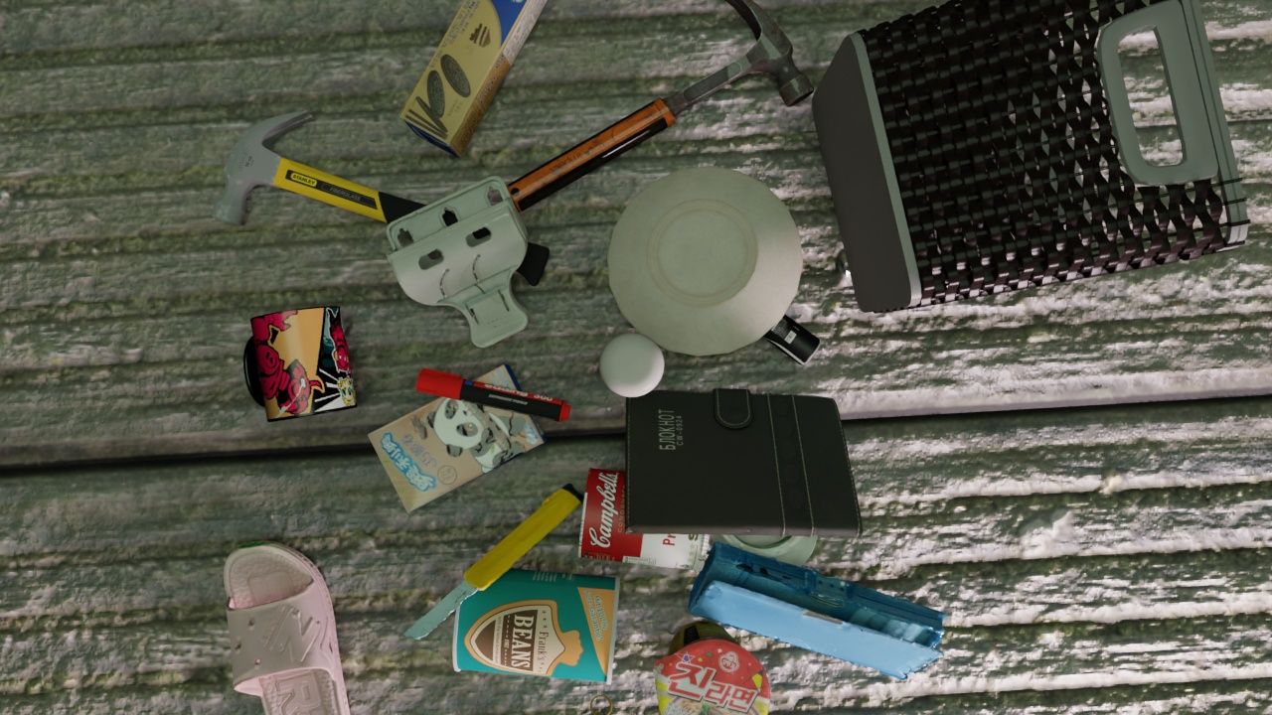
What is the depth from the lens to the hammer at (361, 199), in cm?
89.3
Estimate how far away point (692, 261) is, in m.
0.86
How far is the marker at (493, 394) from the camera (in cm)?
86.3
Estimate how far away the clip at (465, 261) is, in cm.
84.7
